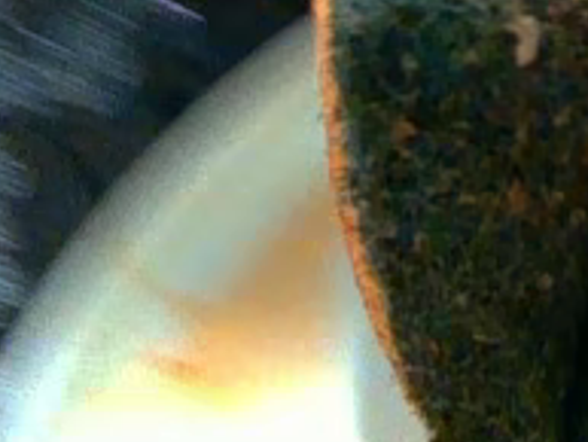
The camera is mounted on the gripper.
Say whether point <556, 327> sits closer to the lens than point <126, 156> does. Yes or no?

yes

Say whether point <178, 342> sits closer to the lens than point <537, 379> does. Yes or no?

no

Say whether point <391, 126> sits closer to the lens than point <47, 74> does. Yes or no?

yes

